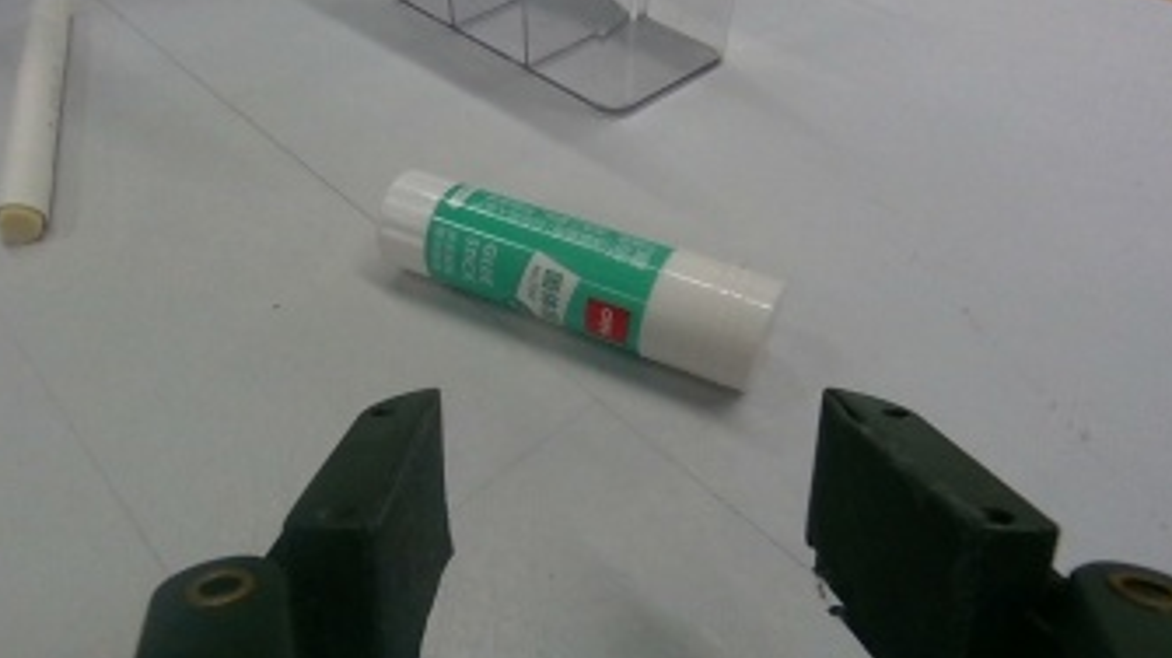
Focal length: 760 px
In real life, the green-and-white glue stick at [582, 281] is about 9.6 cm long.
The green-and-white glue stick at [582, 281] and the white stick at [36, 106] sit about 19.5 cm from each other.
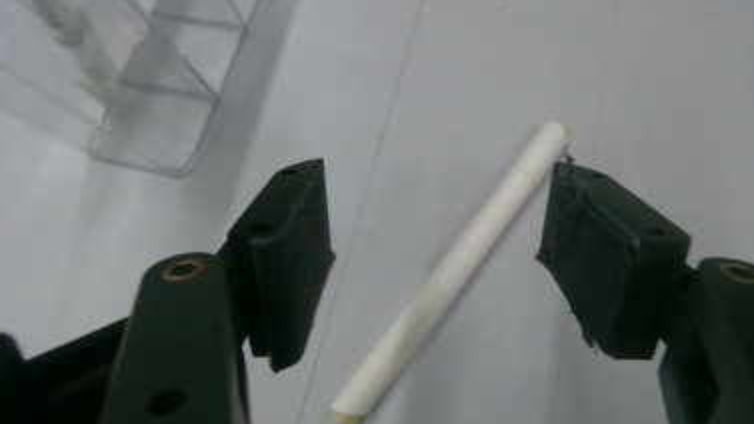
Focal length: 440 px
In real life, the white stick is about 14.7 cm long.
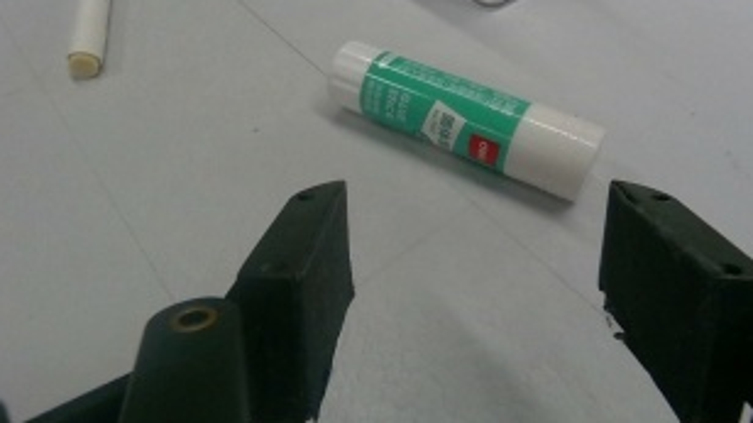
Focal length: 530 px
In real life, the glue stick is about 9.5 cm long.
